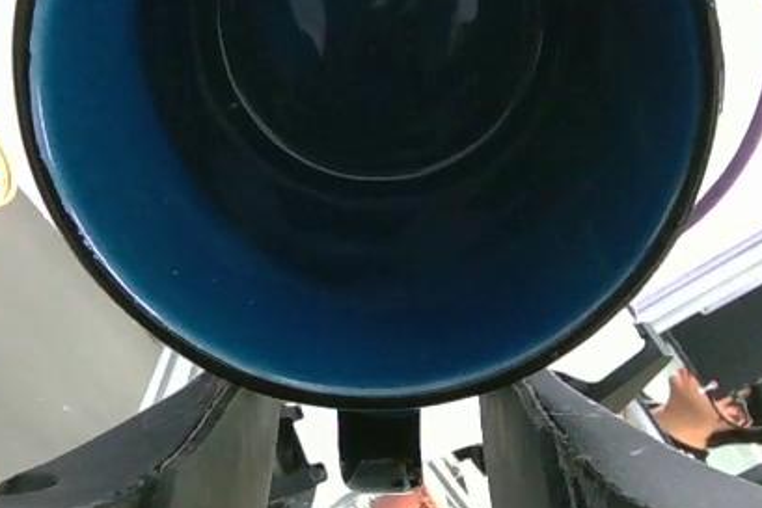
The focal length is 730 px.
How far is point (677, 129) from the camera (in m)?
0.099
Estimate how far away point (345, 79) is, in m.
0.154
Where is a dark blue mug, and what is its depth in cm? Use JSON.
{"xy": [367, 67], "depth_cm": 15.3}
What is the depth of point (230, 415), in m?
0.101
